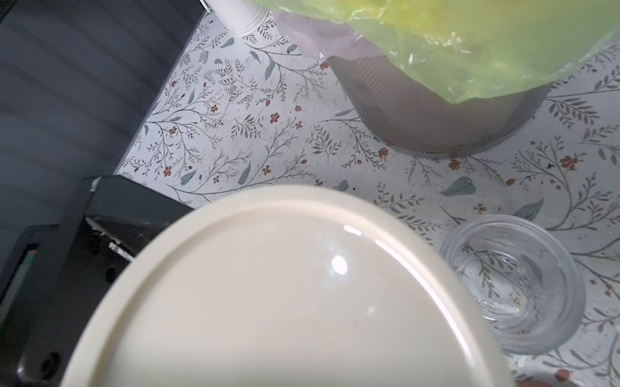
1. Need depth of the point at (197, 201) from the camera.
About 484 millimeters
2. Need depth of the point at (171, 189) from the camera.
About 514 millimeters
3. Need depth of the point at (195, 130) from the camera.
About 538 millimeters
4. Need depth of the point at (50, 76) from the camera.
About 501 millimeters
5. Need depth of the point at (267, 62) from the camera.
About 518 millimeters
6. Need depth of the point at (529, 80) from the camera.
About 160 millimeters
